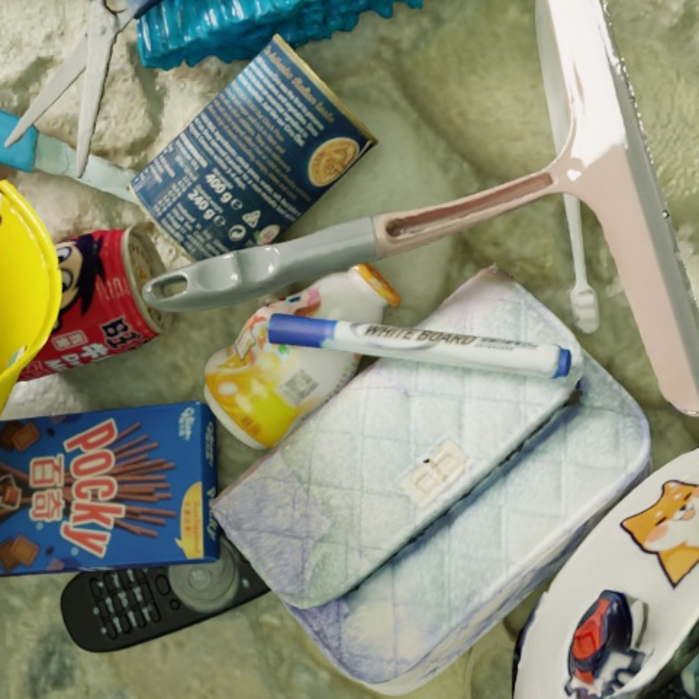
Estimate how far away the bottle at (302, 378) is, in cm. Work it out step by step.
Endpoints: (217, 420), (383, 277)
True size ≈ 11.3 cm
Apparent size = √((383 − 217)² + (420 − 277)²) = 219 px
Focal length ≈ 1330 px
Distance from the camera = focal length × true size / apparent size = 1330 × 11.3 / 219 = 68.6 cm
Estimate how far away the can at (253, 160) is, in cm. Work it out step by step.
Endpoints: (173, 240), (328, 87)
True size ≈ 11.2 cm
Apparent size = √((328 − 173)² + (240 − 87)²) = 218 px
Distance from the camera = focal length × true size / apparent size = 1330 × 11.2 / 218 = 68.3 cm
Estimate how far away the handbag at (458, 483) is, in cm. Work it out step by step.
Endpoints: (296, 623), (593, 359)
True size ≈ 19.2 cm
Apparent size = √((593 − 296)² + (623 − 359)²) = 397 px
Distance from the camera = focal length × true size / apparent size = 1330 × 19.2 / 397 = 64.3 cm
